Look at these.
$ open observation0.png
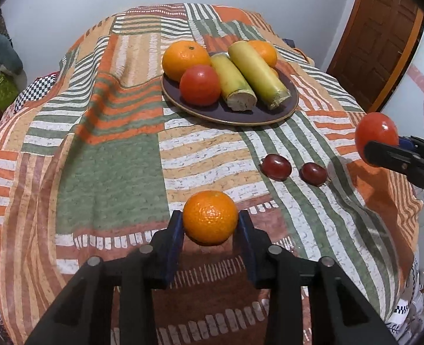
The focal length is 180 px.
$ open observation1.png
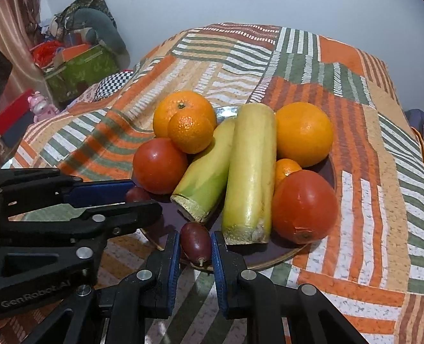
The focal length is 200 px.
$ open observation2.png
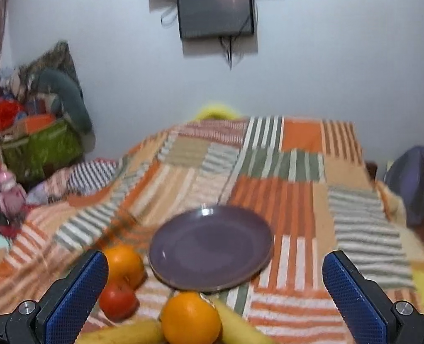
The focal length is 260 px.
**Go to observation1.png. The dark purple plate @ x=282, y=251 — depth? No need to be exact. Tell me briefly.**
12 centimetres, roughly.

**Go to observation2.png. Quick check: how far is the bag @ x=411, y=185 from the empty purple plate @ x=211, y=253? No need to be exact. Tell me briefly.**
Around 131 centimetres.

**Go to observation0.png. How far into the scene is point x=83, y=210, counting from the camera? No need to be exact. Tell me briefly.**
Close to 12 centimetres.

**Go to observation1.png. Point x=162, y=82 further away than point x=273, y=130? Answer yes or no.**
Yes.

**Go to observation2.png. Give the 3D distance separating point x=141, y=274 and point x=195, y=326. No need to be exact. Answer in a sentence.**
They're about 15 centimetres apart.

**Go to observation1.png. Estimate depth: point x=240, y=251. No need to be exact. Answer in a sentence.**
It's 13 centimetres away.

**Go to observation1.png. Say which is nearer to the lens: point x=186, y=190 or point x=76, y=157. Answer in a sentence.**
I'd say point x=186, y=190.

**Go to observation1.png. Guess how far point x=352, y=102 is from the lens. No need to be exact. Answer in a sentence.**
Point x=352, y=102 sits about 26 centimetres away.

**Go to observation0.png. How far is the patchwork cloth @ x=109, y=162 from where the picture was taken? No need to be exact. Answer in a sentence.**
I'd say 15 centimetres.

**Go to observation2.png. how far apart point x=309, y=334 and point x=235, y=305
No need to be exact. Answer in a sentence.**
They're about 10 centimetres apart.

